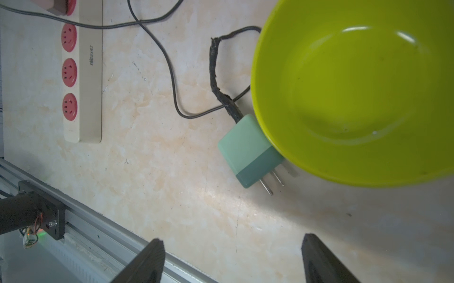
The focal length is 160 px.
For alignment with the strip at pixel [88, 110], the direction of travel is left.
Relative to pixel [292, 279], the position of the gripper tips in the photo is higher.
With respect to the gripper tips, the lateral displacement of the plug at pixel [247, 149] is 1.7 cm to the right.
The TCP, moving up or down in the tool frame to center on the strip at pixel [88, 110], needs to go 3.5 cm up.
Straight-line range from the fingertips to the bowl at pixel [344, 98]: 12.0 cm.
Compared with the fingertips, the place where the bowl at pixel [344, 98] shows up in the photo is higher.
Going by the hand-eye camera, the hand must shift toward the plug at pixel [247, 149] up.
